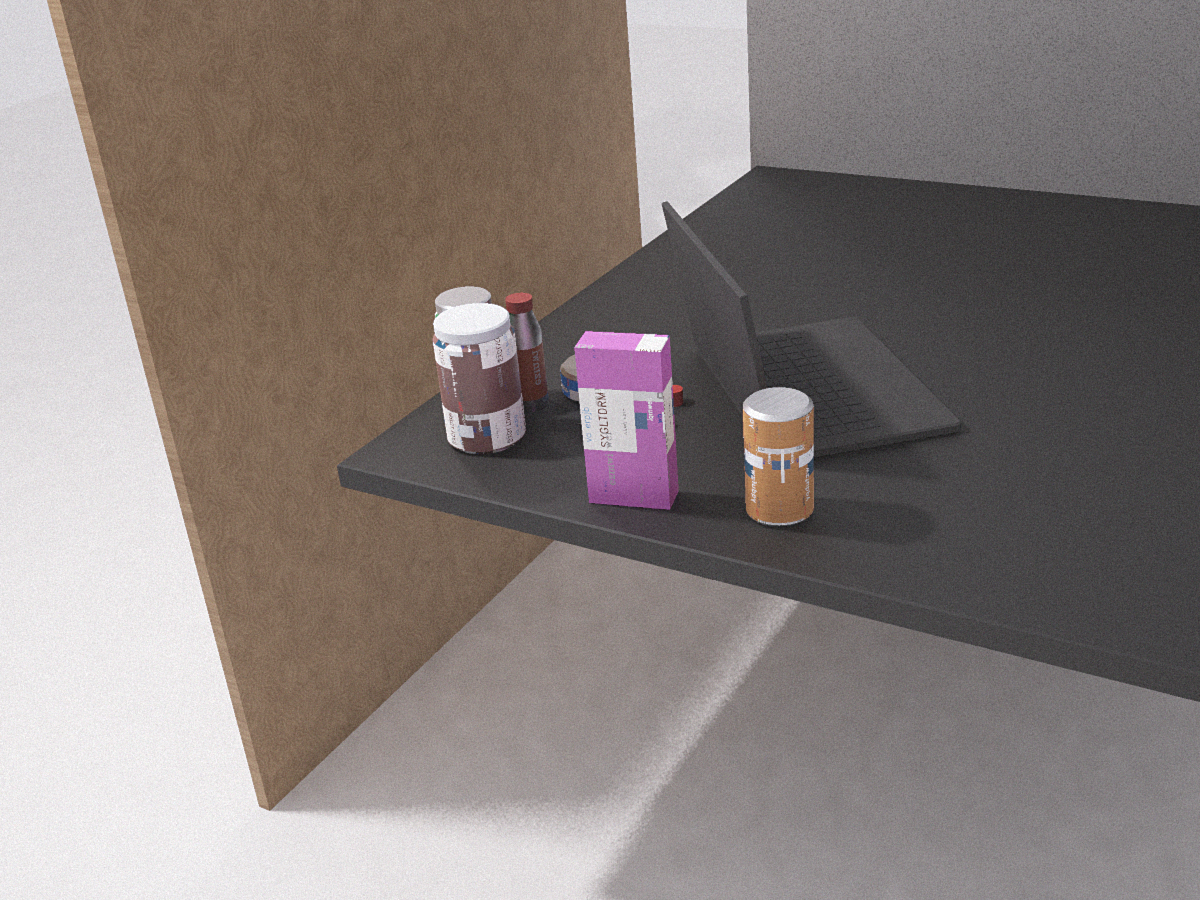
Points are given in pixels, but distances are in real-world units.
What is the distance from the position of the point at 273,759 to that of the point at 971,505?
1.05m

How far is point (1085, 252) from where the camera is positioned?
73.57 inches

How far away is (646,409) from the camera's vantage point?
4.306 feet

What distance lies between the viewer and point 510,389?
147.0 cm

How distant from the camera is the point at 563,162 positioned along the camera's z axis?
2251 millimetres

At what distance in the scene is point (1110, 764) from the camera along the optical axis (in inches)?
72.81

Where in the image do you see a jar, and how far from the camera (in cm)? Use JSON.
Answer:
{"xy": [479, 378], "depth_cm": 144.4}

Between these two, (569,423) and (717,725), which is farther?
(717,725)

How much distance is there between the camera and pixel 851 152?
2227mm

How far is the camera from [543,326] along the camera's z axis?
179.0cm

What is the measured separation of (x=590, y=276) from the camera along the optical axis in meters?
2.40

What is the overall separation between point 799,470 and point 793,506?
0.125ft

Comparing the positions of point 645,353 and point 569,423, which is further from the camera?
point 569,423

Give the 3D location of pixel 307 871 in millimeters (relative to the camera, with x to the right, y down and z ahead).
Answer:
(-384, 553, 1791)

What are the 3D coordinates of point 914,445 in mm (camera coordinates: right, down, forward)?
(331, -5, 1437)

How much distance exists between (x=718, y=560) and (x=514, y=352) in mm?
344

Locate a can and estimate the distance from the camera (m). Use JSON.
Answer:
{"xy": [779, 456], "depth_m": 1.275}

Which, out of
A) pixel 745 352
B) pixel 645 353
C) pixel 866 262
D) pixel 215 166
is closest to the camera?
pixel 645 353

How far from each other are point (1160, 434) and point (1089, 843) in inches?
23.73
